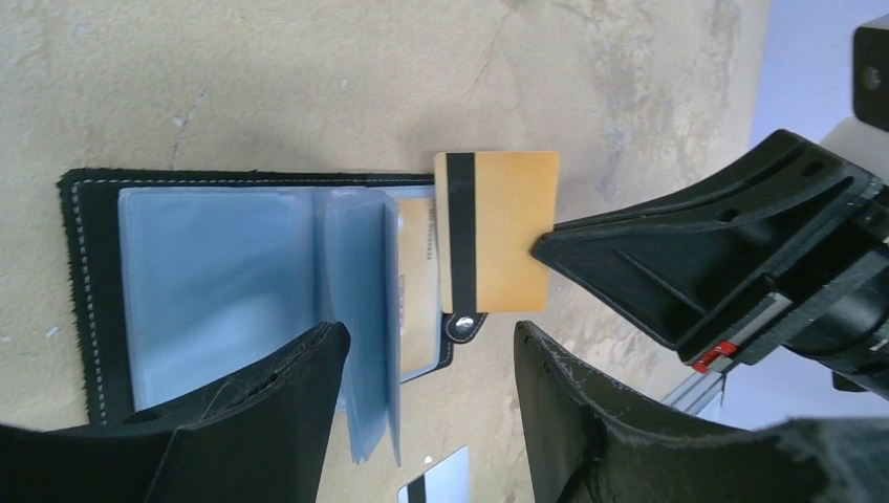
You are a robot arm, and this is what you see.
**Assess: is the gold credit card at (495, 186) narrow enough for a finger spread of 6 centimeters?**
Yes.

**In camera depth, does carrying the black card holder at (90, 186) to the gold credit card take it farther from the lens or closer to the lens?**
Farther.

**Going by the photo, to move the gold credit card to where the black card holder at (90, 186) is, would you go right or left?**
Left.

